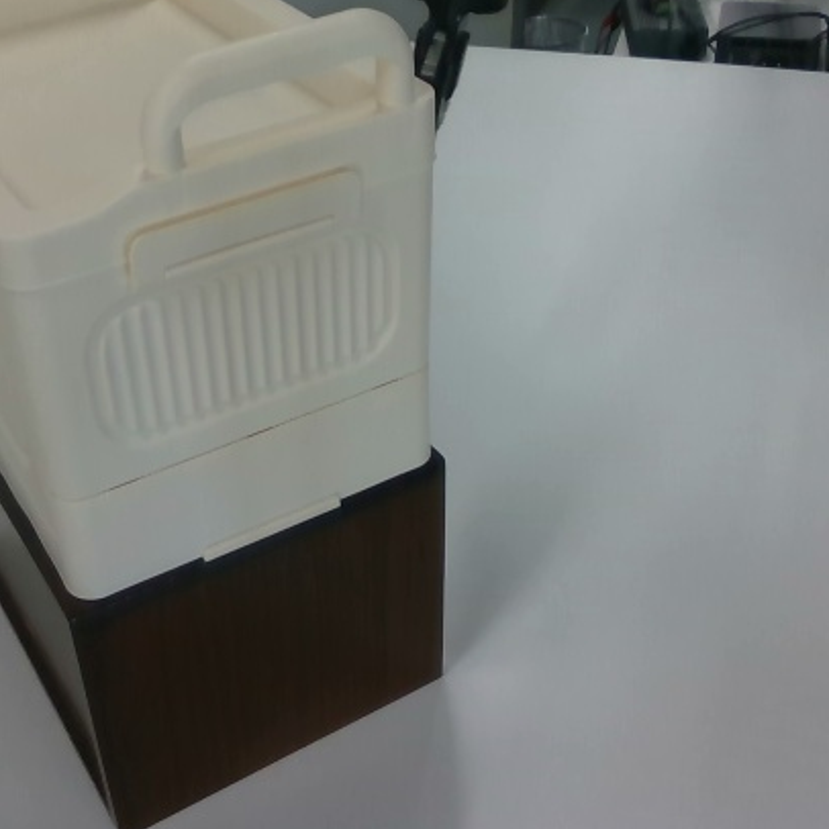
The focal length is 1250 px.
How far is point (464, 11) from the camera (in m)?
0.842
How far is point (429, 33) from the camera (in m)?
0.848
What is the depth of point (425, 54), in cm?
86.1
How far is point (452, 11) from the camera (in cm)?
84.2
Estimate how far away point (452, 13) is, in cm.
84.3
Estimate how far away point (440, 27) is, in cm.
85.0
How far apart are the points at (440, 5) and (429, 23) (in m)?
0.014
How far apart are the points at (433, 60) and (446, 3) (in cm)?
3.9
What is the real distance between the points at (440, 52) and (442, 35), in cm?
1.3
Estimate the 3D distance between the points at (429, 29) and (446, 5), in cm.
1.9
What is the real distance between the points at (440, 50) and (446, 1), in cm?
3.2
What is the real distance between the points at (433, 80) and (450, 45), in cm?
2.9
